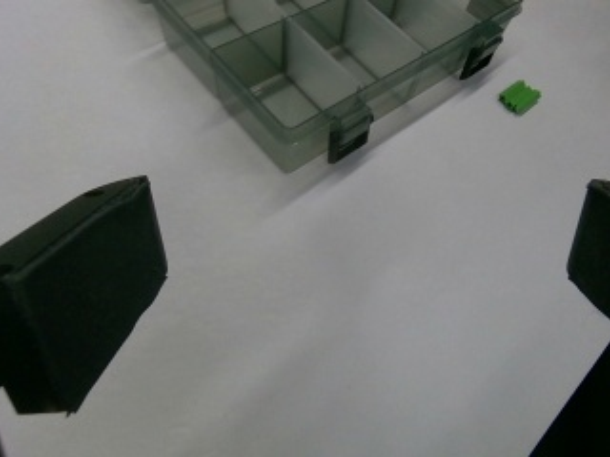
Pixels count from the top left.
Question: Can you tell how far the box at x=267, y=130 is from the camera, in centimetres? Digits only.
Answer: 21.7

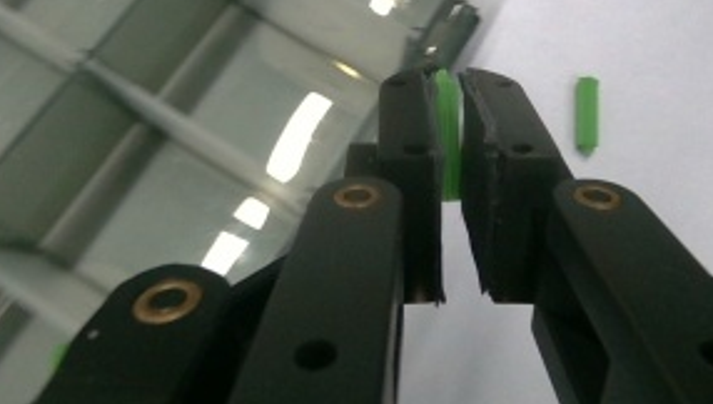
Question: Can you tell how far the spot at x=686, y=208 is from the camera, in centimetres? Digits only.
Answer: 16.8

